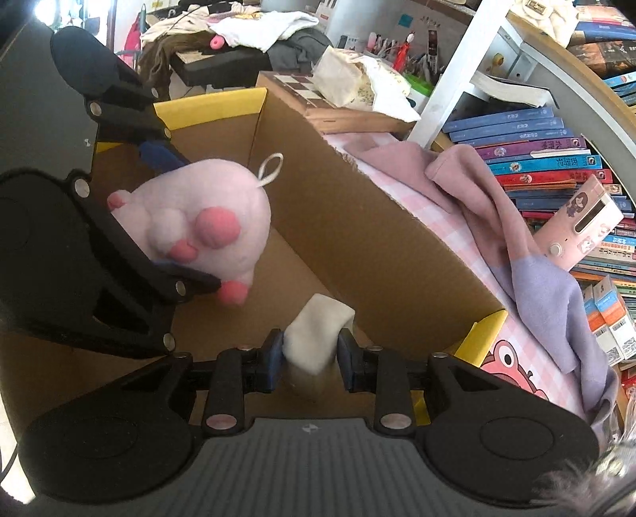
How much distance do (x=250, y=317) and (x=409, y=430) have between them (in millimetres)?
181

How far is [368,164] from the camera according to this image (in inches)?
15.89

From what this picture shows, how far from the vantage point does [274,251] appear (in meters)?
0.263

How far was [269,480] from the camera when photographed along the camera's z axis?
4.1 centimetres

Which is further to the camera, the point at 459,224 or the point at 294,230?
the point at 459,224

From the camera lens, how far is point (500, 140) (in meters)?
0.414

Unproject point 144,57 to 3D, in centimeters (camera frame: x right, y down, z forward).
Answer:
(-41.9, -53.3, 53.3)

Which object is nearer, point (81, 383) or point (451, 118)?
point (81, 383)

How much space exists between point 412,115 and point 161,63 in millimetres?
571

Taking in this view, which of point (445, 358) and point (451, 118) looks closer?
point (445, 358)

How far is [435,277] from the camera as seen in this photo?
0.160 meters

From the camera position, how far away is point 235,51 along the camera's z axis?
19.54 inches

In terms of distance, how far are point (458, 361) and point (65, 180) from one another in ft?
0.462

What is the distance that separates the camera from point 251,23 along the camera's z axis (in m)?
0.493

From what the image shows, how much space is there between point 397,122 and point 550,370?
1.568ft

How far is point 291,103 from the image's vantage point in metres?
0.382

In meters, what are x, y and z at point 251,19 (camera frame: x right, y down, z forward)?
(-0.135, -0.584, 0.515)
